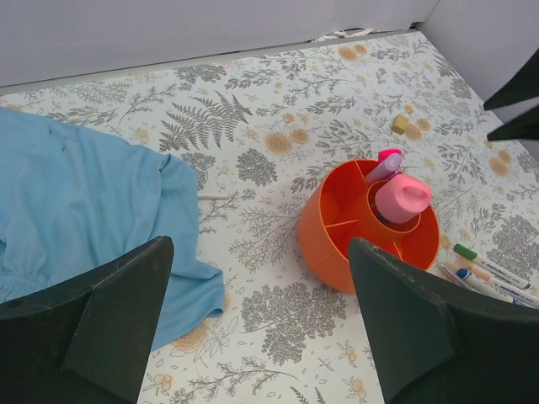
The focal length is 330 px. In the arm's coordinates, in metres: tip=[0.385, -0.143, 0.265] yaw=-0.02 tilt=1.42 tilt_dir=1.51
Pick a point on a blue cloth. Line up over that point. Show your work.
Blue cloth: at (87, 195)
Where the gripper would land: (203, 333)
Offset right in the picture ≈ -0.143 m
Offset up in the picture ≈ 0.129 m
Picture right, in the arm's axes = (cos(yaw), sin(yaw)) = (cos(-0.02), sin(-0.02)) = (1.000, -0.020)
Picture up, in the arm's axes = (-sin(yaw), cos(yaw)) = (0.020, 1.000)
Move = offset right · picture right + offset up · picture up = -0.143 · (1.000, -0.020) + 0.129 · (0.020, 1.000) = (-0.140, 0.132) m
Goal = tip + move = (0.385, -0.143) + (-0.140, 0.132) = (0.245, -0.011) m
Length of the move = √((-0.140)² + 0.132²) = 0.192 m
Lined up before the move (within 0.02 m)? 0.192 ≥ 0.02, so no
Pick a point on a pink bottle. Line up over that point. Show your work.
Pink bottle: at (402, 198)
Where the gripper would land: (203, 333)
Offset right in the picture ≈ 0.157 m
Offset up in the picture ≈ 0.101 m
Picture right, in the arm's axes = (cos(yaw), sin(yaw)) = (cos(-0.02), sin(-0.02)) = (1.000, -0.020)
Picture up, in the arm's axes = (-sin(yaw), cos(yaw)) = (0.020, 1.000)
Move = offset right · picture right + offset up · picture up = 0.157 · (1.000, -0.020) + 0.101 · (0.020, 1.000) = (0.159, 0.098) m
Goal = tip + move = (0.385, -0.143) + (0.159, 0.098) = (0.544, -0.045) m
Length of the move = √(0.159² + 0.098²) = 0.187 m
Lined up before the move (within 0.02 m)? 0.187 ≥ 0.02, so no
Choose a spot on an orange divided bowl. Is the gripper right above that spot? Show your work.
Orange divided bowl: at (339, 214)
Where the gripper would land: (203, 333)
Offset right in the picture ≈ 0.145 m
Offset up in the picture ≈ 0.135 m
Picture right, in the arm's axes = (cos(yaw), sin(yaw)) = (cos(-0.02), sin(-0.02)) = (1.000, -0.020)
Picture up, in the arm's axes = (-sin(yaw), cos(yaw)) = (0.020, 1.000)
Move = offset right · picture right + offset up · picture up = 0.145 · (1.000, -0.020) + 0.135 · (0.020, 1.000) = (0.148, 0.132) m
Goal = tip + move = (0.385, -0.143) + (0.148, 0.132) = (0.533, -0.011) m
Length of the move = √(0.148² + 0.132²) = 0.198 m
Lined up (within 0.02 m)? 0.198 ≥ 0.02, so no
